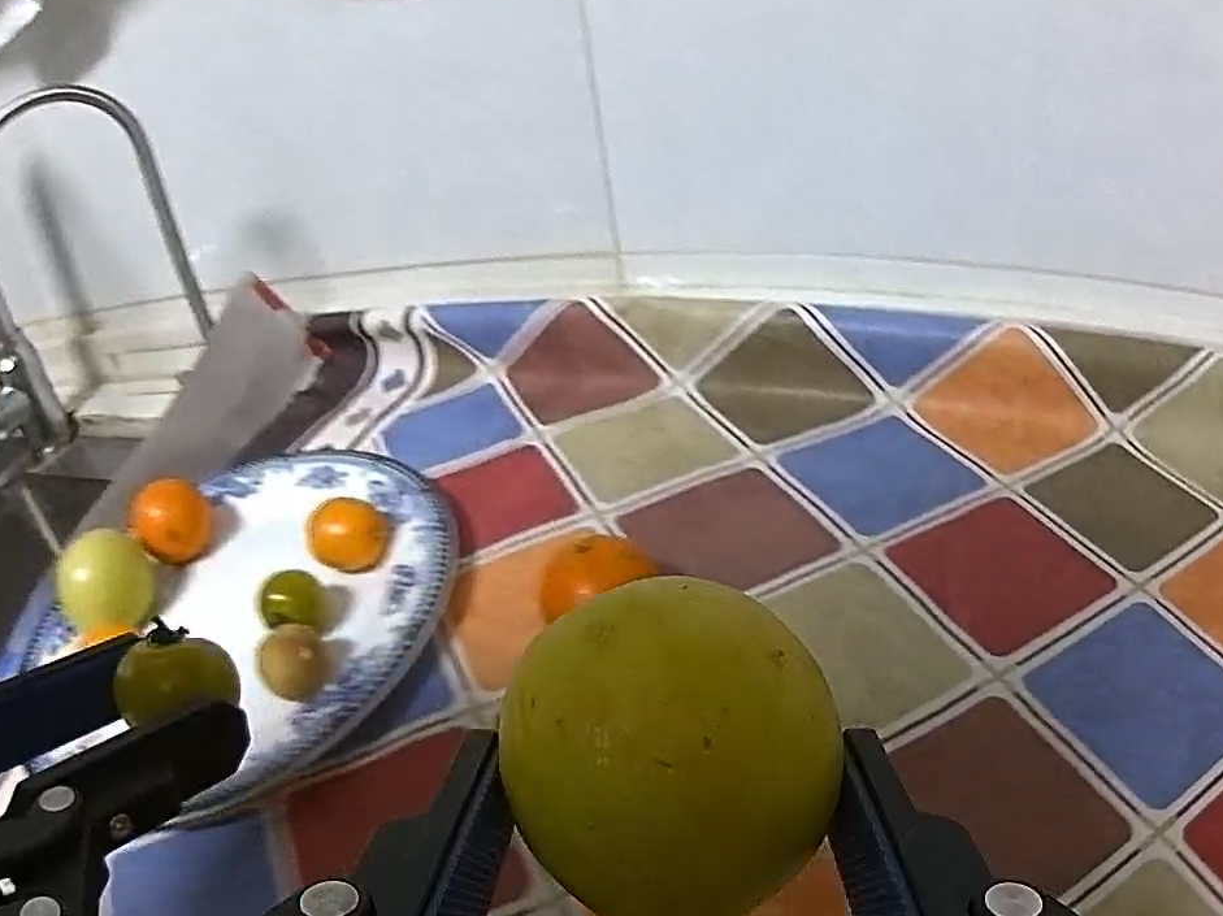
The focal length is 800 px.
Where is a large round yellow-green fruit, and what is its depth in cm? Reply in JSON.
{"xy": [668, 756], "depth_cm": 9.5}
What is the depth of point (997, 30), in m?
0.285
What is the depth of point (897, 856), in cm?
8.6
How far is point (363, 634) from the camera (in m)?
0.285
